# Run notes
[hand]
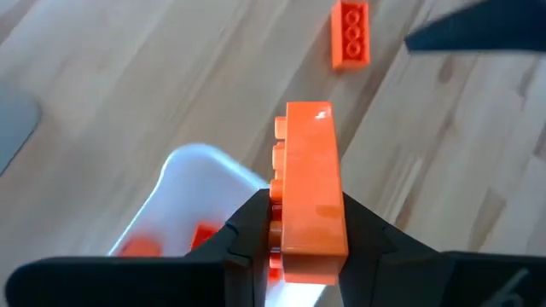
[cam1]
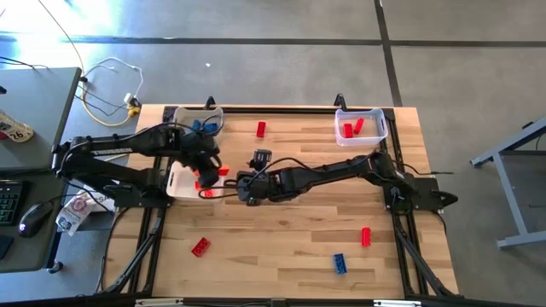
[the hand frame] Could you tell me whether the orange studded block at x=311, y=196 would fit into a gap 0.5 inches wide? No
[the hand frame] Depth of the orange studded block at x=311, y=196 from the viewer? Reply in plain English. 3.3 inches or so.
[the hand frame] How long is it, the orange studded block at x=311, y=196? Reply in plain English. About 2.6 inches, I think.
